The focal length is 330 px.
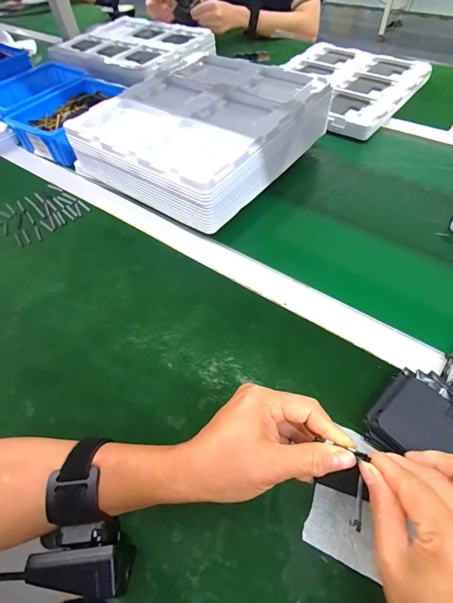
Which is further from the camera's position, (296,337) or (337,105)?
(337,105)

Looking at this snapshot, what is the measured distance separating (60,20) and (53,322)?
3.010 ft

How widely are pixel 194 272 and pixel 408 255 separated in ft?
1.018

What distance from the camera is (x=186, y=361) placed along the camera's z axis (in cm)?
35.6

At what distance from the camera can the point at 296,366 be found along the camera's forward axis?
347 mm

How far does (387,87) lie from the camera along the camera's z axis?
0.648 meters

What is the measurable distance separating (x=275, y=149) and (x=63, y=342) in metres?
0.367

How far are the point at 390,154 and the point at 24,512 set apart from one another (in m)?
0.657

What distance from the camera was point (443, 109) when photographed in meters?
0.626

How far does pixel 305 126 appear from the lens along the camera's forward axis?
0.490 metres

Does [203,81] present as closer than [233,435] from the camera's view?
No

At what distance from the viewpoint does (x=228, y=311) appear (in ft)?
1.284

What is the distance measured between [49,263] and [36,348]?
0.430 ft

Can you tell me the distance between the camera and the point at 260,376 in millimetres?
340

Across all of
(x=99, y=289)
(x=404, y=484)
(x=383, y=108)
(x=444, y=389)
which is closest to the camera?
(x=404, y=484)

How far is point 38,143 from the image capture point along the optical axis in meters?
0.560

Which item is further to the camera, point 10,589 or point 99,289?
point 10,589

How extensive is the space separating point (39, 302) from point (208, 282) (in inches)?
8.29

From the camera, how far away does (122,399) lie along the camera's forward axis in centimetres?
32.9

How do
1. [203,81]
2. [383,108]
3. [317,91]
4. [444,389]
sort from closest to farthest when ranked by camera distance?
[444,389] < [317,91] < [203,81] < [383,108]

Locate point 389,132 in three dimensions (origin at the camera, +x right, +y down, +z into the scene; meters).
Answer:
(0.291, -0.303, 0.592)

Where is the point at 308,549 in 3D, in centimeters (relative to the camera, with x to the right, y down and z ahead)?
(6.4, 19.2, 25.6)

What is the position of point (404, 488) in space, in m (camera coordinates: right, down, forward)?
(0.109, 0.114, 0.202)
